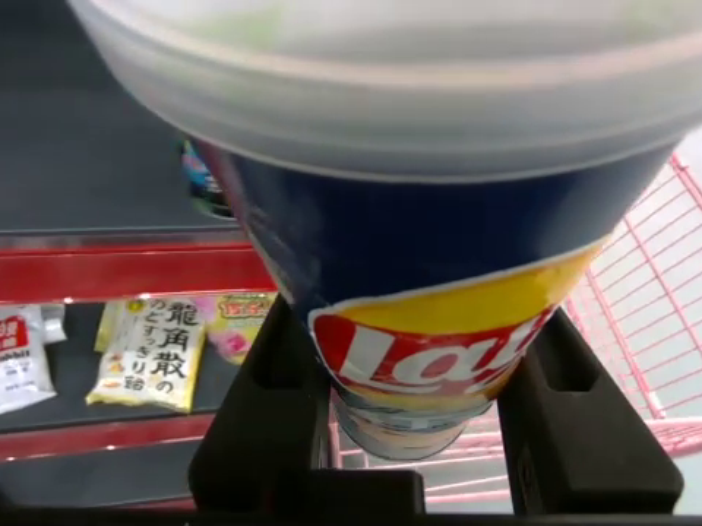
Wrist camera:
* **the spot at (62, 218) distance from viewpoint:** 0.296 meters
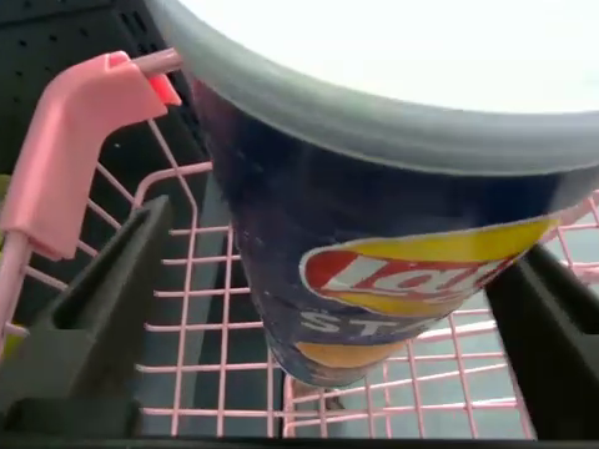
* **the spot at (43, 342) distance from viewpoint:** 0.073 meters
